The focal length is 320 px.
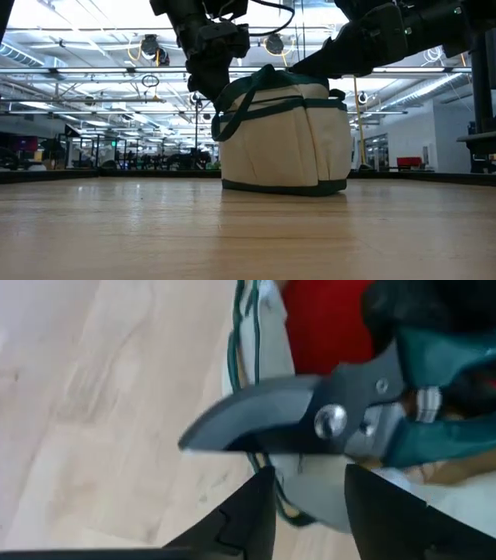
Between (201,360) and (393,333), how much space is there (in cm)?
15.8

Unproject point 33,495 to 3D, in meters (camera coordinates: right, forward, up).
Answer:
(-0.145, 0.233, -0.051)

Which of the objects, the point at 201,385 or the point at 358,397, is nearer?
the point at 358,397

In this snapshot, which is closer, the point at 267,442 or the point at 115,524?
the point at 267,442

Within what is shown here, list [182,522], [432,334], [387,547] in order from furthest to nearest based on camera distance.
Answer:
[182,522] → [432,334] → [387,547]

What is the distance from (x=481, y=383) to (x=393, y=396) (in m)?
0.037

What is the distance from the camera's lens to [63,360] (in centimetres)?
24.2

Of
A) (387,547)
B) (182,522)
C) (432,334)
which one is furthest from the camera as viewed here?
(182,522)

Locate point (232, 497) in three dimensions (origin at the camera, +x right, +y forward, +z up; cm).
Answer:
(-0.4, 8.2, -1.9)

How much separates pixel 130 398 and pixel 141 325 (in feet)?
0.179

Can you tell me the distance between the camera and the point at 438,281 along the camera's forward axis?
10.5 centimetres

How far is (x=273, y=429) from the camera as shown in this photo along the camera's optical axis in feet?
0.380

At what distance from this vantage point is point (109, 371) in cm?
24.1

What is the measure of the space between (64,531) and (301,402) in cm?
20.3

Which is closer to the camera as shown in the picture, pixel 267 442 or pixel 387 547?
pixel 387 547

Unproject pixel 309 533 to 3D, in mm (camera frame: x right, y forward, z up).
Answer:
(44, 229, -81)

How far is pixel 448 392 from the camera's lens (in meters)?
0.115

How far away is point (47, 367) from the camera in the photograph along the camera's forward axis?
0.793 ft

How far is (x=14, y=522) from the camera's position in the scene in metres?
0.232

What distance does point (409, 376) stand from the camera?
0.109 meters

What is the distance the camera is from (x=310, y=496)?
0.116 m

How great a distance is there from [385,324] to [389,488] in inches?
2.36

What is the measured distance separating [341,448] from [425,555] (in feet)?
0.192
